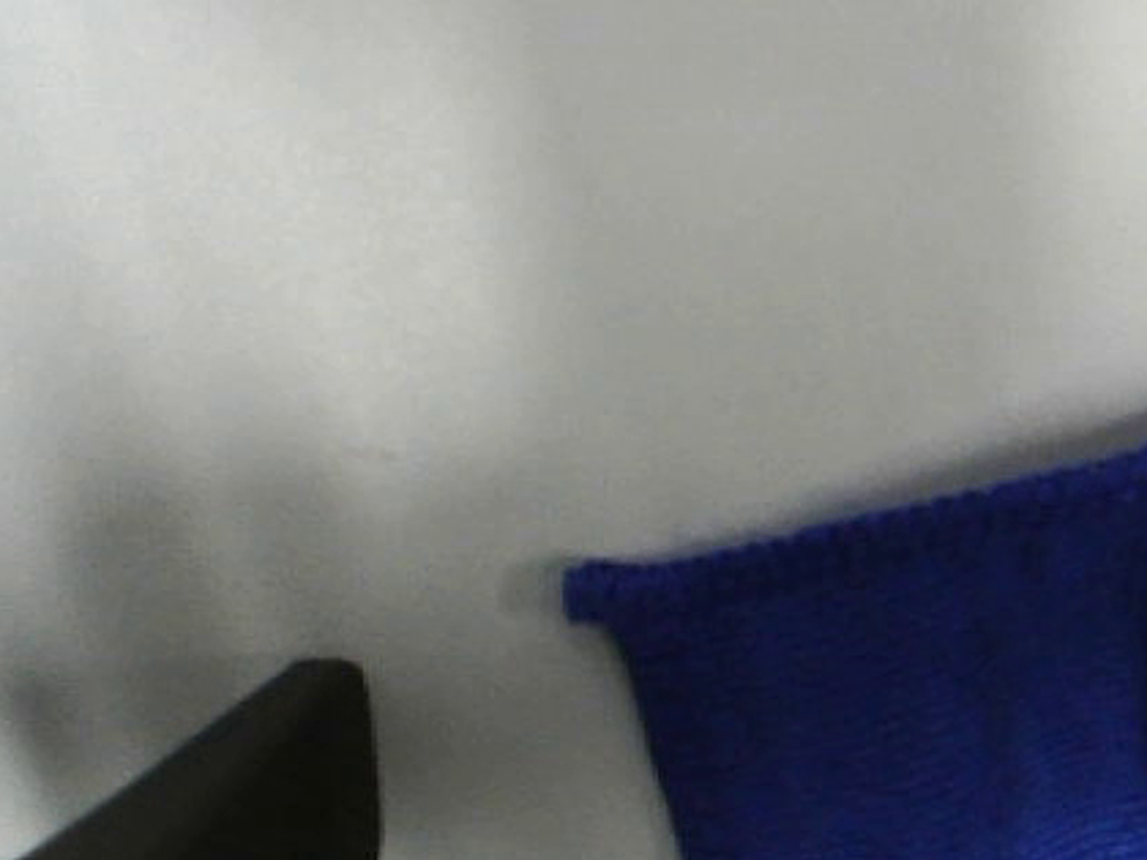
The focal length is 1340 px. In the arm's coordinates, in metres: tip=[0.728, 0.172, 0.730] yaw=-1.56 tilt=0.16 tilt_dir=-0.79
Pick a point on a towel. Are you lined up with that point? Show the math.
Towel: at (1000, 790)
Where the gripper would land: (772, 753)
Error right in the picture: about 0.020 m
Error up in the picture: about -0.002 m
Picture right, in the arm's axes = (cos(yaw), sin(yaw)) = (cos(-1.56), sin(-1.56)) = (0.011, -1.000)
Picture up, in the arm's axes = (-sin(yaw), cos(yaw)) = (1.000, 0.011)
Move = error right * picture right + error up * picture up = 0.020 * (0.011, -1.000) + (-0.002) * (1.000, 0.011) = (-0.002, -0.020) m
Target = tip + move = (0.728, 0.172) + (-0.002, -0.020) = (0.726, 0.152) m
Length of the move = sqrt((-0.002)^2 + (-0.020)^2) = 0.02010 m
Lined up (within 0.02 m)? 0.02010 >= 0.02, so no
